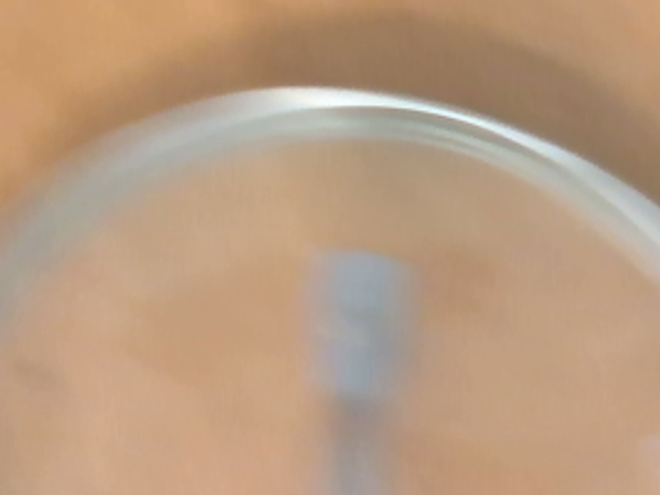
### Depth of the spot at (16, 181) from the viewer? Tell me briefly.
I'd say 0.267 m.

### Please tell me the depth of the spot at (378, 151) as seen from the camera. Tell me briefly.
About 0.262 m from the camera.

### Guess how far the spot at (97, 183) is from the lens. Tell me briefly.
The spot at (97, 183) sits about 0.265 m away.

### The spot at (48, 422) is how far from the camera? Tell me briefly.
0.263 m, roughly.

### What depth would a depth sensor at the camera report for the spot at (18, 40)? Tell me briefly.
Roughly 0.269 m.

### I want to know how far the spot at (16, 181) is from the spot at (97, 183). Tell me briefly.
The distance is about 0.015 m.

